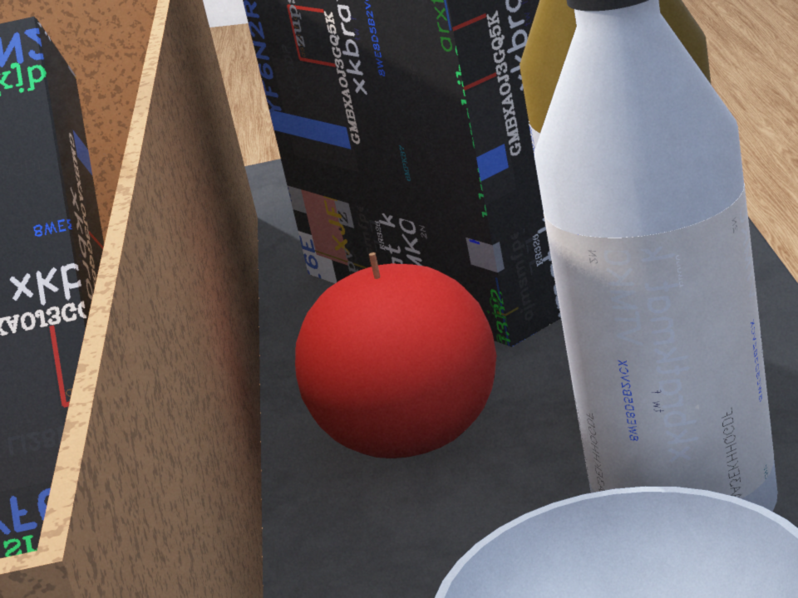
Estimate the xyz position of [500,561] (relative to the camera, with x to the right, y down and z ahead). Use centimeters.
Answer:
(3.3, 8.4, 50.6)

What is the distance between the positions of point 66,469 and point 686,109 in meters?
0.245

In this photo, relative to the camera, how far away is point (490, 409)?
65.3cm

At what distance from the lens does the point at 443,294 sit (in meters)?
0.606

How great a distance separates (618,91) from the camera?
482mm

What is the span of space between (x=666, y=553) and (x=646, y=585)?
0.040 feet

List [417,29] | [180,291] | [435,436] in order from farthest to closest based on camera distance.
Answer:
1. [417,29]
2. [435,436]
3. [180,291]

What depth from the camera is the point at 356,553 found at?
0.578 meters

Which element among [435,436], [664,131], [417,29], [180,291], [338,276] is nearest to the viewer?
[664,131]

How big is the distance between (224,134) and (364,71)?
5.09 inches

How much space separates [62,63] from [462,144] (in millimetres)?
176

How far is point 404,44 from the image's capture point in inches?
26.27

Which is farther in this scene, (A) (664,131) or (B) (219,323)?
(B) (219,323)

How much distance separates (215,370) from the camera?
0.568 metres

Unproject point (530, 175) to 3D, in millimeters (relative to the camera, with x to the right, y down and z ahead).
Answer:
(57, -53, 683)

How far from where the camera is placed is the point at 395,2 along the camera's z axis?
0.660 meters

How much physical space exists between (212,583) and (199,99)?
1.031 ft

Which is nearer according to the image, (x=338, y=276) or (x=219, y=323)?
(x=219, y=323)

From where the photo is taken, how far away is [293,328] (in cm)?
76.1

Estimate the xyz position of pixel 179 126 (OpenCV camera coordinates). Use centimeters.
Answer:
(-8.6, -6.7, 61.6)

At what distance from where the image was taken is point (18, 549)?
19.65 inches

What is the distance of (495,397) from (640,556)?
16.0cm

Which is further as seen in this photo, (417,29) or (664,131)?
(417,29)
